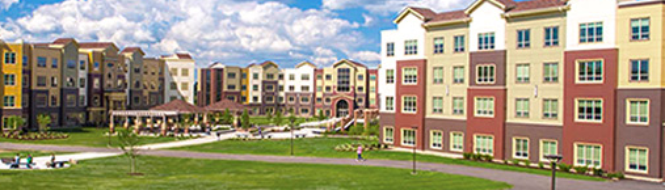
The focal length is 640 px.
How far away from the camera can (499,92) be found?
48.4 m

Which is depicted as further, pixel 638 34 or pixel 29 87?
pixel 29 87

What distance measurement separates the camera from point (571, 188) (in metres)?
35.5

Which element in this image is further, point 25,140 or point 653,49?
point 25,140

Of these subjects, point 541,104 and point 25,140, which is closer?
point 541,104

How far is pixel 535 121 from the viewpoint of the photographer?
46.5 m

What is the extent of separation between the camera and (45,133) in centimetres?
6712

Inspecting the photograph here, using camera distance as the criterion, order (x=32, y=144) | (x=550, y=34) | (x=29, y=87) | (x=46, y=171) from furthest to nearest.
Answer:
(x=29, y=87), (x=32, y=144), (x=550, y=34), (x=46, y=171)

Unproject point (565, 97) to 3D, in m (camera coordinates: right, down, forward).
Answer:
(15.46, 0.16, 44.20)

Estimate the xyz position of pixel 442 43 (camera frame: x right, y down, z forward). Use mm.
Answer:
(8870, -4169, 52849)

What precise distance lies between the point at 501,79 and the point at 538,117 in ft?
12.9

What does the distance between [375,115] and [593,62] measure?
36.8 metres

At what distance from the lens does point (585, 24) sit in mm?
43301

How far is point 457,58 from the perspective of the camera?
170ft

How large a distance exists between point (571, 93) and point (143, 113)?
48.5 metres

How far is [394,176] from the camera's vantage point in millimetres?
38929

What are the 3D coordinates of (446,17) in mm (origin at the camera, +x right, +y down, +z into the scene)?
(9157, -6278, 52653)

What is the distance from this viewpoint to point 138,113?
2906 inches

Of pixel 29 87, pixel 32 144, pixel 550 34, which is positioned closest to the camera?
pixel 550 34

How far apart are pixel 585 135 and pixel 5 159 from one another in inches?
1519

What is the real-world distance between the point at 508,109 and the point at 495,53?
14.1 feet

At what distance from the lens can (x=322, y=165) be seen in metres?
44.3

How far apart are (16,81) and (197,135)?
70.3 feet
